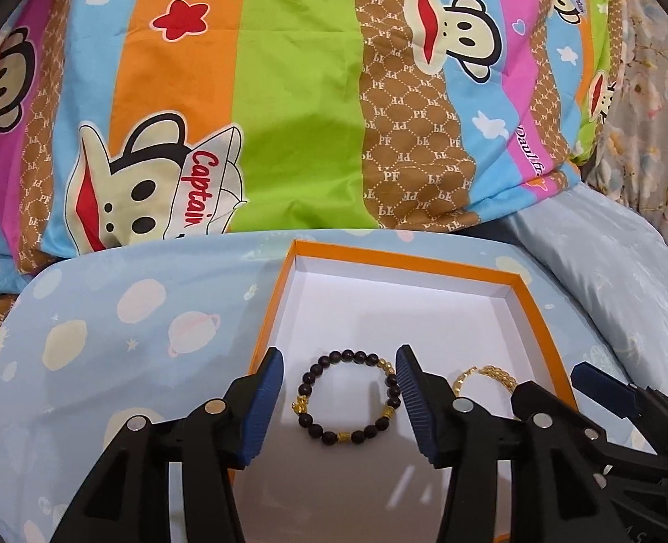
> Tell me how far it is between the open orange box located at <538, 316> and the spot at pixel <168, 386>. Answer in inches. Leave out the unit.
10.8
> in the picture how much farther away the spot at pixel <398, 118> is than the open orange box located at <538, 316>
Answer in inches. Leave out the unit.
4.8
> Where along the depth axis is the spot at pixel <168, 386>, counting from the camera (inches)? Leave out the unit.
5.5
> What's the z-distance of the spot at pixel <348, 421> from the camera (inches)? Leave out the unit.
5.6
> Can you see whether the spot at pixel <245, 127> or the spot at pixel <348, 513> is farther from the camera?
spot at pixel <245, 127>
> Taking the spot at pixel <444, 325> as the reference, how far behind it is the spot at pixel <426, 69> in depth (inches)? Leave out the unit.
4.0
